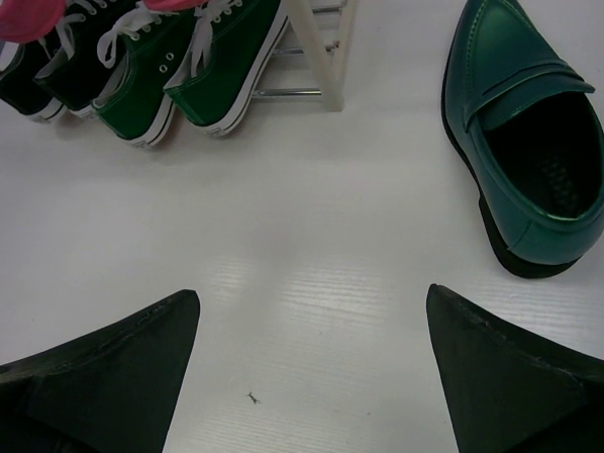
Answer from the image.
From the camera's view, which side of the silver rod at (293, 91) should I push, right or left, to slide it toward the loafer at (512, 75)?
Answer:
left
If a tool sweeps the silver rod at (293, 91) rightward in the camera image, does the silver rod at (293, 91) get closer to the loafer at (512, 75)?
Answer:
yes
